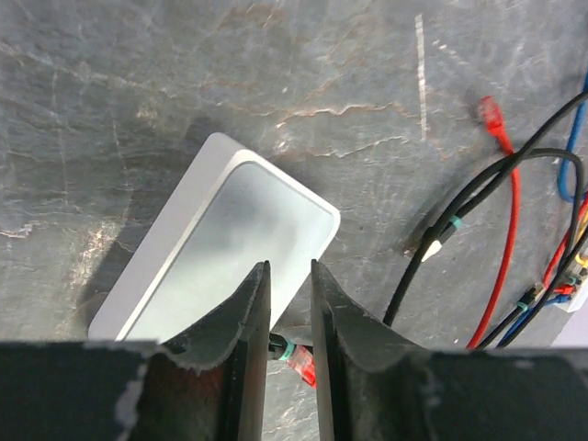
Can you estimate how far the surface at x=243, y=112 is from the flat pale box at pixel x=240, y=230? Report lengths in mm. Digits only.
46
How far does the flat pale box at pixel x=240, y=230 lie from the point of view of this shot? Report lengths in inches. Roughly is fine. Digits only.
6
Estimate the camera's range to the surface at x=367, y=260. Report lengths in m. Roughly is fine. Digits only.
0.25
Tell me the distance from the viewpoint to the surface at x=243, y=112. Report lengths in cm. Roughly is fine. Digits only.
16
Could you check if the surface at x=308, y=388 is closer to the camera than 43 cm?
yes
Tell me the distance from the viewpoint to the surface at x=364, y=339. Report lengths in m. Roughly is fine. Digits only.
0.08
